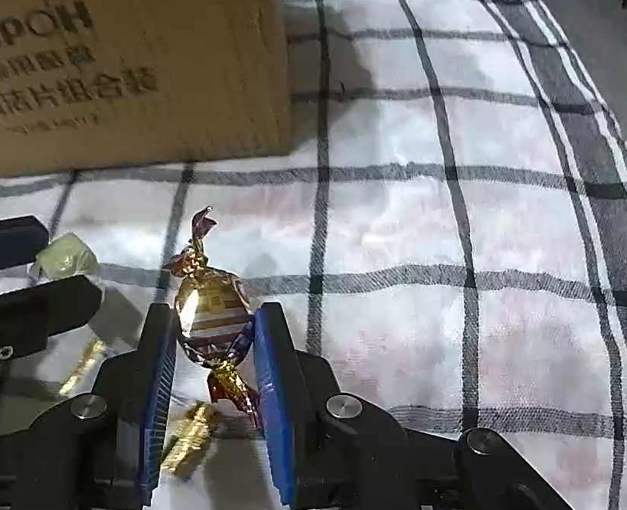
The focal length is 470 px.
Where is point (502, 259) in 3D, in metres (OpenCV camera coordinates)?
(0.075, 0.004, 0.177)

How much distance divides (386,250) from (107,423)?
0.423 feet

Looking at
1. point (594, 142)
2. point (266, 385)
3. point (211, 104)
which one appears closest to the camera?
point (266, 385)

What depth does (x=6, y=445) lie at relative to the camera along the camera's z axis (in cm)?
6.7

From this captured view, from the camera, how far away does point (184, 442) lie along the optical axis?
143mm

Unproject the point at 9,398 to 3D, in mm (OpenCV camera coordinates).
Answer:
(-115, 62, 153)

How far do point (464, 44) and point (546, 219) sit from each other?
0.407ft

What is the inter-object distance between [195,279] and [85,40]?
98 mm

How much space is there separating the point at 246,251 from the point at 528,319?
0.113 m

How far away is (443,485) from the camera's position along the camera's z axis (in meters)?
0.075

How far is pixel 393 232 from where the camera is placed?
0.187 metres

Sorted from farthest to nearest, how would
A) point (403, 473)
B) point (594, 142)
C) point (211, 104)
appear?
point (594, 142) > point (211, 104) > point (403, 473)

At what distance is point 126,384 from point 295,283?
96 millimetres

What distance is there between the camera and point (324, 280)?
0.583 feet

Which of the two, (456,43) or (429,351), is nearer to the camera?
(429,351)

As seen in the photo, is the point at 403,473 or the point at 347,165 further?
the point at 347,165

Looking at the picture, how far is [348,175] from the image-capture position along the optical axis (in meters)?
0.203

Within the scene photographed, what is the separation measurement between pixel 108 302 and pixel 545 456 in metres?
0.174

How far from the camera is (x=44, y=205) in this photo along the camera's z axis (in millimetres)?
202

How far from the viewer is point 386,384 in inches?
6.12

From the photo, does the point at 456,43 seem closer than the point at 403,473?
No

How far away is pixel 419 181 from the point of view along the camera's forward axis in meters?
0.199

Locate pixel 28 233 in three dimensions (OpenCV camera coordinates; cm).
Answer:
(-9.8, -0.5, 14.3)
